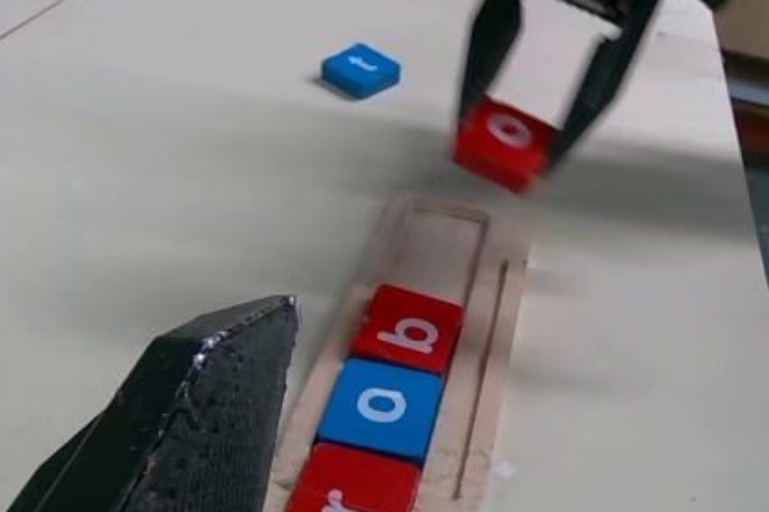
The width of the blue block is 3.8 centimeters.
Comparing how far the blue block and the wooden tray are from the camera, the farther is the blue block.
